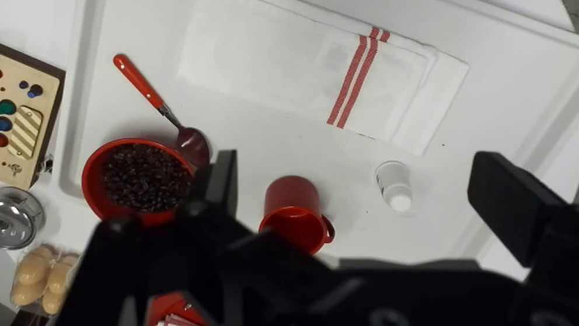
What is the length of the towel at [285, 55] at its widest or tallest, whichever is longer?
A: 0.356 m
B: 0.170 m
C: 0.081 m
A: 0.356 m
I'm about to grab the towel at [285, 55]. How wide is it?
A: 0.144 m
B: 0.219 m
A: 0.144 m
how far away is the towel at [285, 55] from the camera in this shot
A: 0.251 m
B: 0.553 m
C: 1.216 m
D: 2.675 m
B: 0.553 m
